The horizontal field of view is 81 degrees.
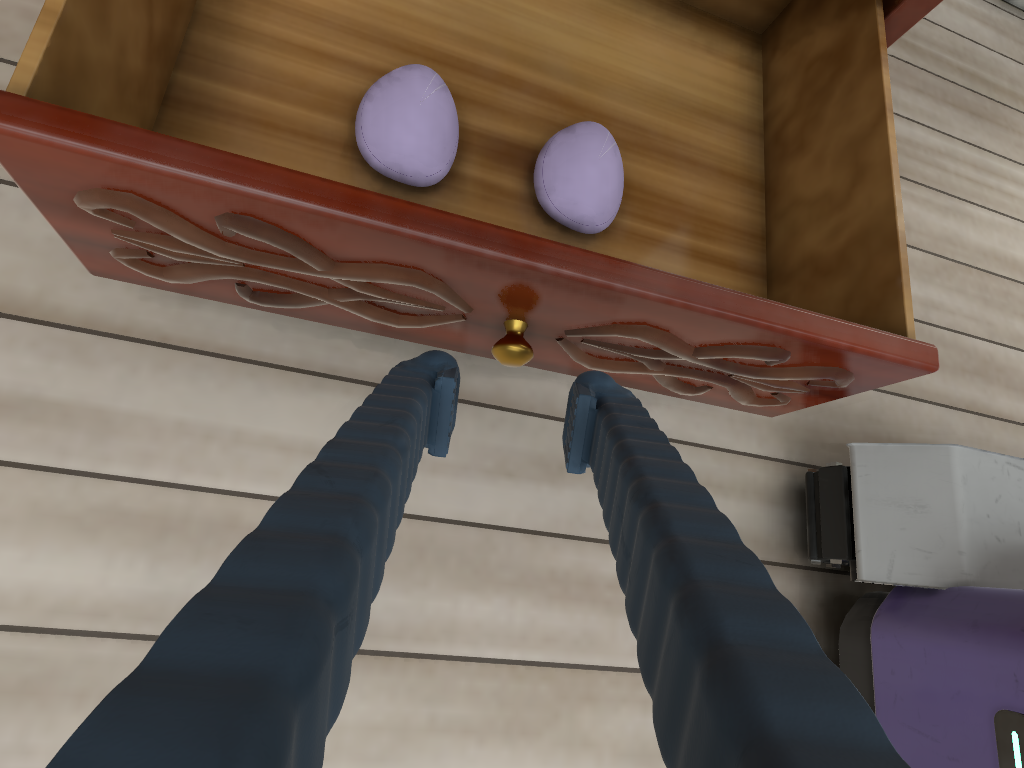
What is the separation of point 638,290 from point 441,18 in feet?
1.019

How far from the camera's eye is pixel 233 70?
0.393m

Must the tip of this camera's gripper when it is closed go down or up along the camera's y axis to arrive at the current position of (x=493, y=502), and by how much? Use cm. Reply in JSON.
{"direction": "down", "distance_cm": 7.7}

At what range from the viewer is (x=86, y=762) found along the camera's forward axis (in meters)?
0.060

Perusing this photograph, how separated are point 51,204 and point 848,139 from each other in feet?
1.618

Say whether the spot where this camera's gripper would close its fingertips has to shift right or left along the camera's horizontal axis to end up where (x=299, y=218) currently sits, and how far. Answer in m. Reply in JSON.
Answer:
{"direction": "left", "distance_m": 0.091}

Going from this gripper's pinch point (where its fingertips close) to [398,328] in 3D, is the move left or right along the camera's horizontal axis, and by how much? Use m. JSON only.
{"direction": "left", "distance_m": 0.070}

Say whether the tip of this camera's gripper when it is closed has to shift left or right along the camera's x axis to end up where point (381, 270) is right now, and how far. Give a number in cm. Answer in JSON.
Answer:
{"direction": "left", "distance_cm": 6.3}

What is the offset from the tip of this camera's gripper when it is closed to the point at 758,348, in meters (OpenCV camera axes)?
(0.139, -0.033, 0.032)

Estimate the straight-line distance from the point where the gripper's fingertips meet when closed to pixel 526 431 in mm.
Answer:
175

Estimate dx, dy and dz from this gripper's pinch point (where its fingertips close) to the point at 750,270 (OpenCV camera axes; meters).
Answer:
(0.197, -0.107, 0.188)

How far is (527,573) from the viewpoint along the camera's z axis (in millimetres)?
447

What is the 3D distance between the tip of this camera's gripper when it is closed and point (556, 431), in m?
0.186

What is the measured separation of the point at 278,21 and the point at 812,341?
16.03 inches

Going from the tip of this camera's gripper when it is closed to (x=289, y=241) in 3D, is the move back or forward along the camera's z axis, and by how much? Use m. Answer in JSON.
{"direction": "back", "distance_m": 0.032}

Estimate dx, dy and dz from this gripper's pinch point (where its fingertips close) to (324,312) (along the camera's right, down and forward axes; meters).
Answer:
(-0.112, -0.056, 0.053)

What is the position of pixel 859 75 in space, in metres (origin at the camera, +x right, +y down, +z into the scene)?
(0.255, -0.227, 0.437)

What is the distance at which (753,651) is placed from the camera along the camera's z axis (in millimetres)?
94

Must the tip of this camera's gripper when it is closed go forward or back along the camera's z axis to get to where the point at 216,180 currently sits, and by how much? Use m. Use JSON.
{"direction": "back", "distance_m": 0.063}

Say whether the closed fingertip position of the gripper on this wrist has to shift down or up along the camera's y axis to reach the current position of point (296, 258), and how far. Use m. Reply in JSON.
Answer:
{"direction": "up", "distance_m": 0.075}
